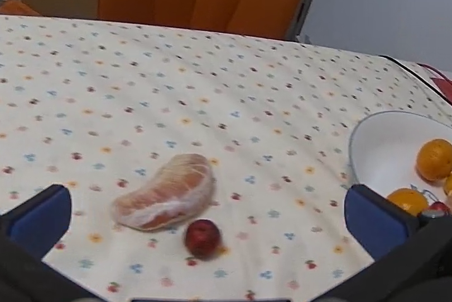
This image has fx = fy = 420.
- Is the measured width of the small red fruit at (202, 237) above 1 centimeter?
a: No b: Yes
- b
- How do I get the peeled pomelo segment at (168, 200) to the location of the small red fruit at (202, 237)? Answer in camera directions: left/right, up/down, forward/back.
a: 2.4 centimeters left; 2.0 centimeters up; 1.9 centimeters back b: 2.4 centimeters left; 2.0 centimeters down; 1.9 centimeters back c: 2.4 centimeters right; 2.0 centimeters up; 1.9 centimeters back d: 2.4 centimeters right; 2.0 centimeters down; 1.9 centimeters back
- d
